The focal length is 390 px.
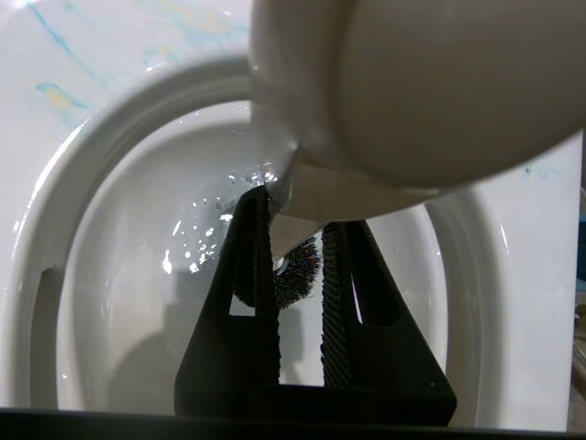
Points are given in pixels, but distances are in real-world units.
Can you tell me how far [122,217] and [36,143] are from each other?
0.098 metres

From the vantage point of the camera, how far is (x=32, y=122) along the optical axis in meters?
0.201

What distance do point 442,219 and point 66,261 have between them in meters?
0.268

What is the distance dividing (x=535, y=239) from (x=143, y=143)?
0.261 metres

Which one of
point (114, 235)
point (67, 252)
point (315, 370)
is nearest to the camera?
point (67, 252)

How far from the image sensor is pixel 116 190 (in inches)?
10.74

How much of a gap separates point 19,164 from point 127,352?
0.174m

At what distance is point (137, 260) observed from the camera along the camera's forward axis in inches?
12.38

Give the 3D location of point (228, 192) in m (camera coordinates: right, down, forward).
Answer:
(-0.061, -0.025, 0.364)

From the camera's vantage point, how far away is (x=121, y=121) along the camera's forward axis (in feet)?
0.750

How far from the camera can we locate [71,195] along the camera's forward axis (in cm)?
23.1

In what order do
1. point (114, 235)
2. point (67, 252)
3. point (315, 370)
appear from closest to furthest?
point (67, 252) < point (114, 235) < point (315, 370)

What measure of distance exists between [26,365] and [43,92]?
0.501 ft

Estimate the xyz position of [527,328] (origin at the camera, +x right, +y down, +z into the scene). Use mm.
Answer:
(137, 64, 243)

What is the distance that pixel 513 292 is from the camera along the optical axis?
0.247 m

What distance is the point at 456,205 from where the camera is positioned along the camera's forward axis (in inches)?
10.96

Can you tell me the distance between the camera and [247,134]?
306mm

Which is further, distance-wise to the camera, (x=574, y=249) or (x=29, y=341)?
(x=574, y=249)

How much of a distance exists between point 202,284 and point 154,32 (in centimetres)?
22.1

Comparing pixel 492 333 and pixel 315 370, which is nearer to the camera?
pixel 492 333

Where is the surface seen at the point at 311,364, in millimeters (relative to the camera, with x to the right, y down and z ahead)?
(15, 124, 338)

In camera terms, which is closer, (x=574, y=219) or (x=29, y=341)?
(x=29, y=341)

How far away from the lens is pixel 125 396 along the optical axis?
0.292 m
